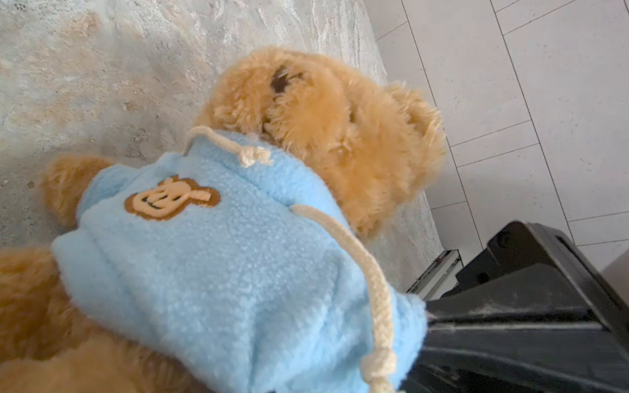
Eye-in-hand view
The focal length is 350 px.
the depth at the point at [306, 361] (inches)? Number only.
3.4
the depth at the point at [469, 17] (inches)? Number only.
26.0
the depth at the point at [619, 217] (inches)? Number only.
24.5
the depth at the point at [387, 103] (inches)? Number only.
6.8
